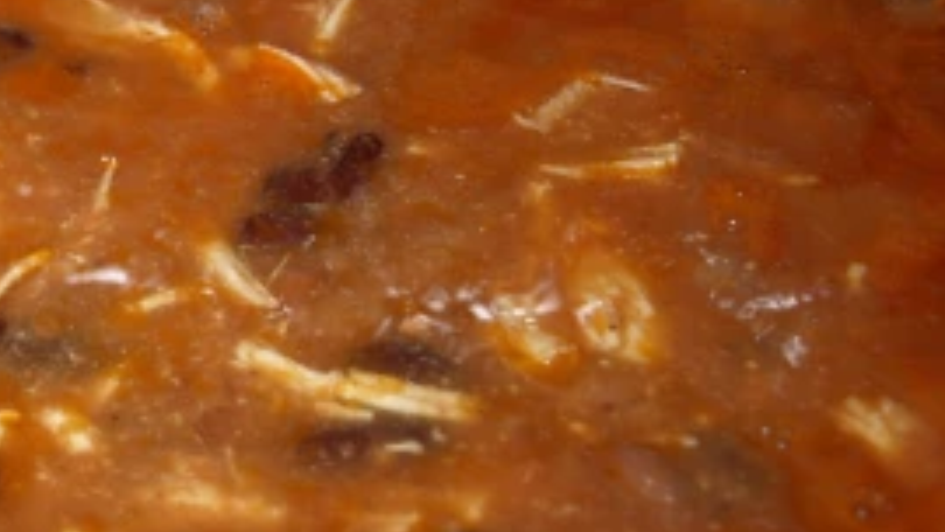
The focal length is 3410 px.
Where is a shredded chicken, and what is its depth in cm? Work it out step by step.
Position in the image: (358, 390)
Opposite edges: (236, 362), (477, 414)
Apparent size = sqrt((477 - 236)^2 + (414 - 362)^2) = 247 px
Actual size: about 2.4 cm
Distance = focal length * actual size / apparent size = 3410 * 2.4 / 247 = 33.1 cm
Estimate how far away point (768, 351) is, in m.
0.339
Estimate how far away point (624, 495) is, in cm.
32.1
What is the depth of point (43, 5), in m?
0.399
